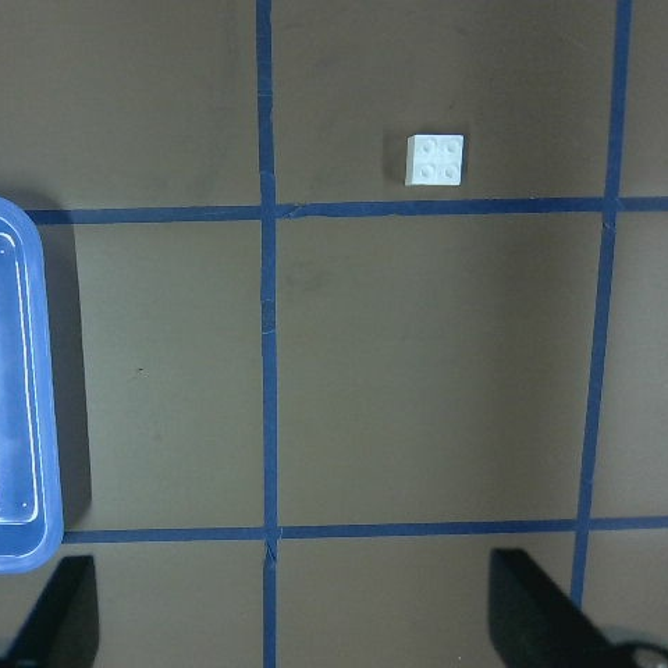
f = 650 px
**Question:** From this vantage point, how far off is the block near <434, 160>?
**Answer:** Approx. 42.2 centimeters

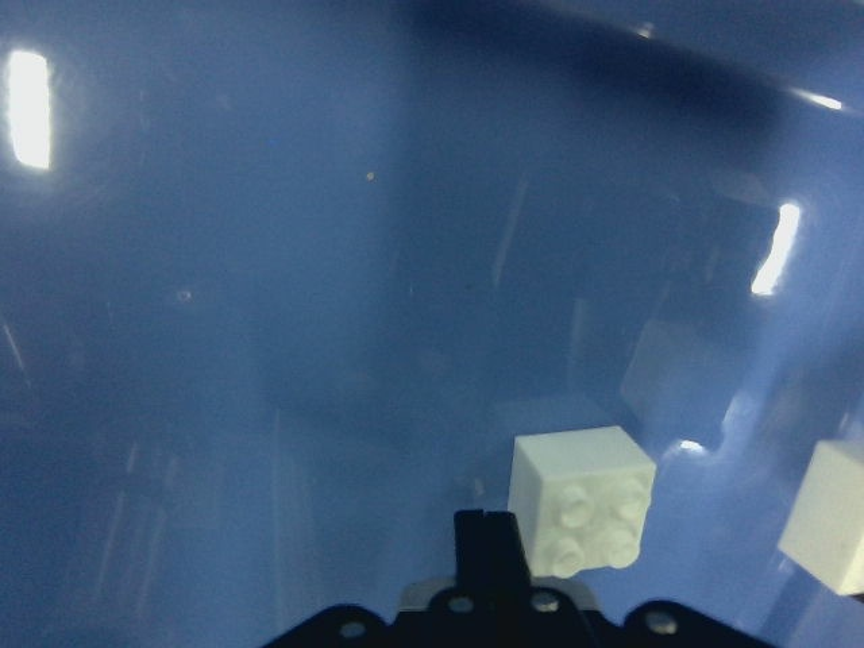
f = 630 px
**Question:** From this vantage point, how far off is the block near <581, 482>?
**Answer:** Approx. 15.8 centimeters

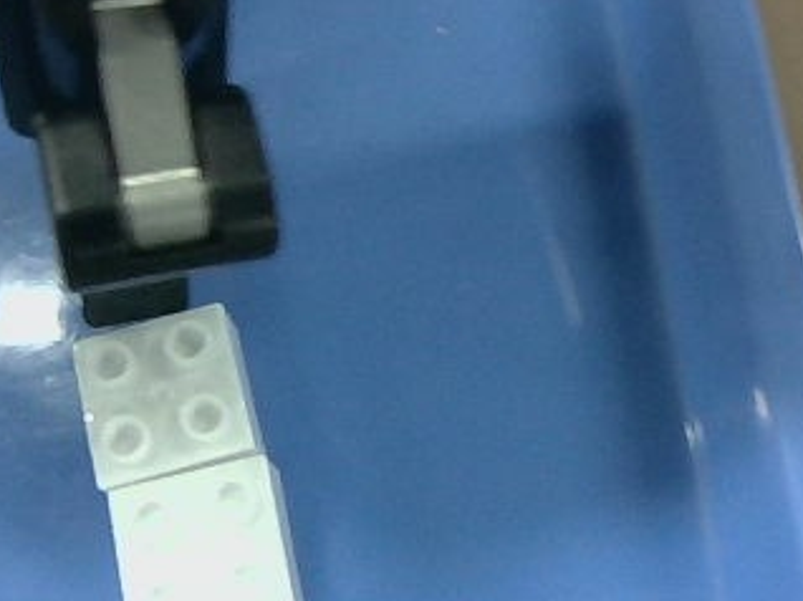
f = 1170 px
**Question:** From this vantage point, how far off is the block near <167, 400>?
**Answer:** Approx. 23.2 centimeters

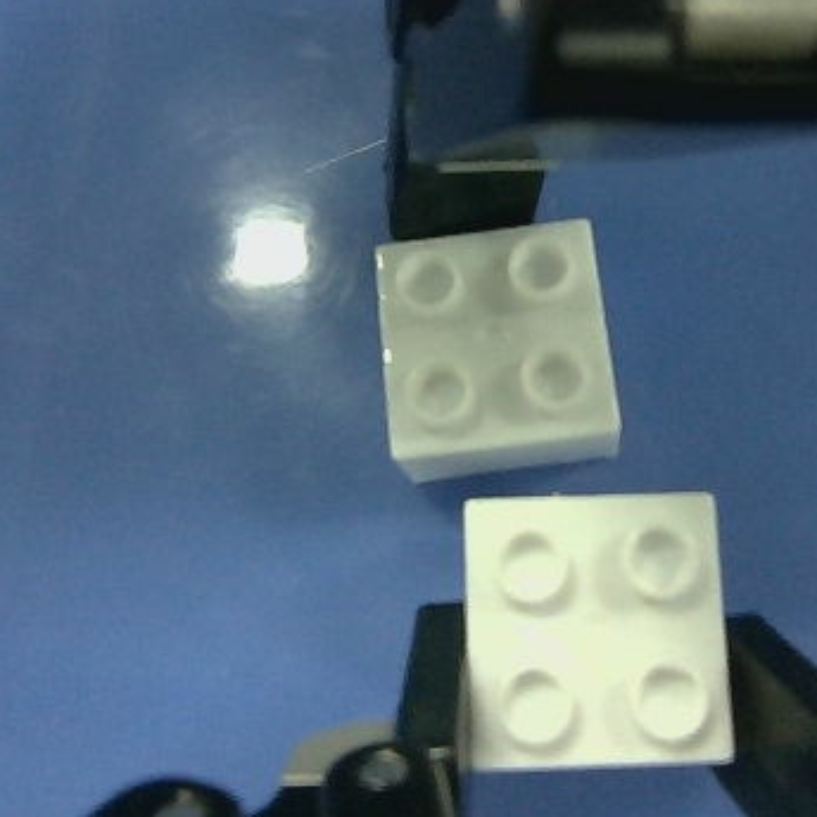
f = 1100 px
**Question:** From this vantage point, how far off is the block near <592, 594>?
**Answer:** Approx. 13.4 centimeters

